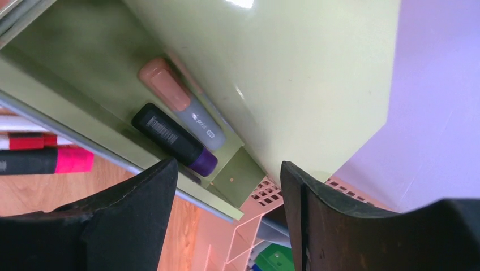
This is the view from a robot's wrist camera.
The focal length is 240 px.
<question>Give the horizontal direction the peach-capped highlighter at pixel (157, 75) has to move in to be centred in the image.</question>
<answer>right</answer>
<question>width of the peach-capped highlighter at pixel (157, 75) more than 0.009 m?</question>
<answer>yes</answer>
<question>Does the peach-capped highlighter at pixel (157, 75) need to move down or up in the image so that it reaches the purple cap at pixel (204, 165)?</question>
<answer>down</answer>
